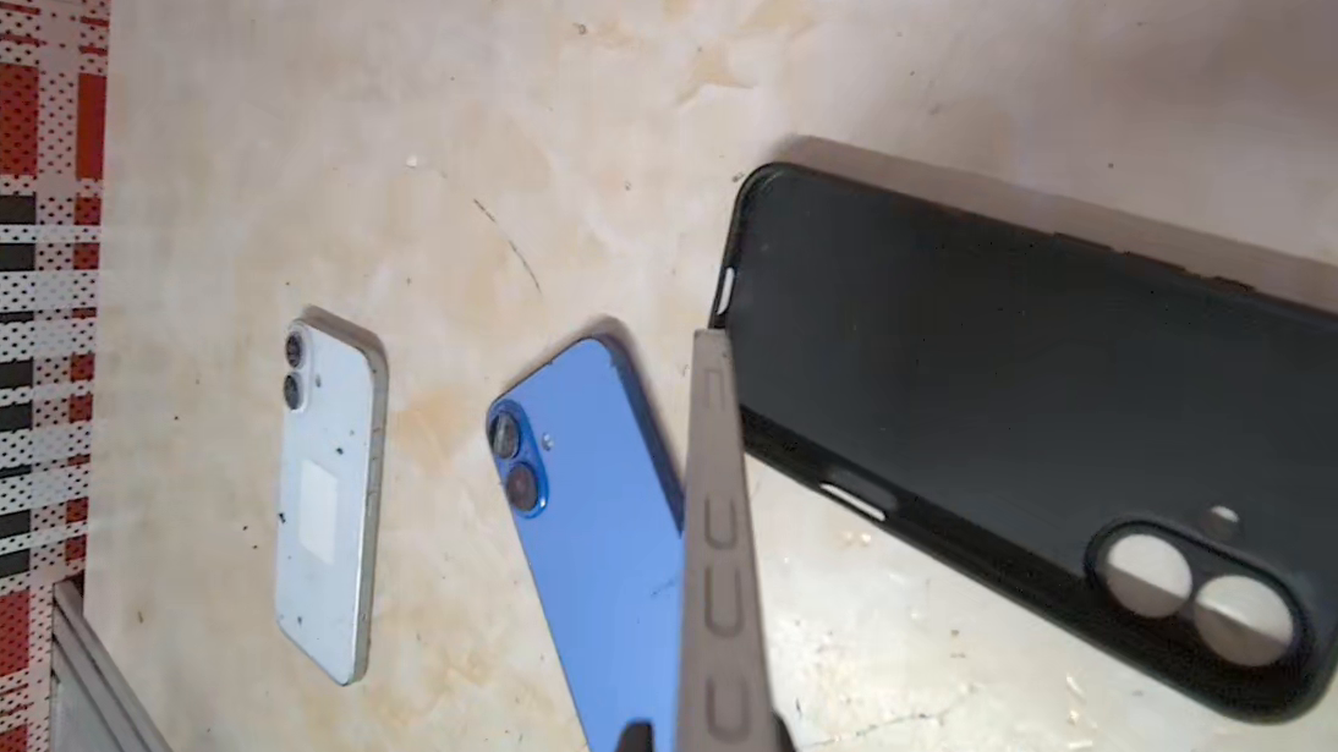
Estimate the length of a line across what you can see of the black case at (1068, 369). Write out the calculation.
Actual size ≈ 7.6 cm
Edge pixels: (1000, 590), (1106, 249)
Size in the image = √((1106 − 1000)² + (590 − 249)²) = 357 px
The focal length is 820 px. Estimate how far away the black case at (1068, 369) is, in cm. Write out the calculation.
Distance = focal length × actual size ÷ size in the image = 820 × 7.6 ÷ 357 = 17.5 cm
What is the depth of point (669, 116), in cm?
24.4
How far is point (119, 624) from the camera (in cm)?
55.2
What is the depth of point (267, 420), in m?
0.410
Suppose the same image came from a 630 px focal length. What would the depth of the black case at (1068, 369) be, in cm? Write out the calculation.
Distance = focal length × actual size ÷ size in the image = 630 × 7.6 ÷ 357 = 13.4 cm
